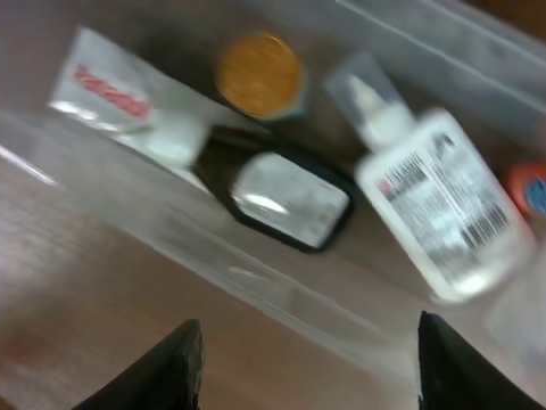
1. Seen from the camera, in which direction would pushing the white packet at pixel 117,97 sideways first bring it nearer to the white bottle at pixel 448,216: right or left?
right
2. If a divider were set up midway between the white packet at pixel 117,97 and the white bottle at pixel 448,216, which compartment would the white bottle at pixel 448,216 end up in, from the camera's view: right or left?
right
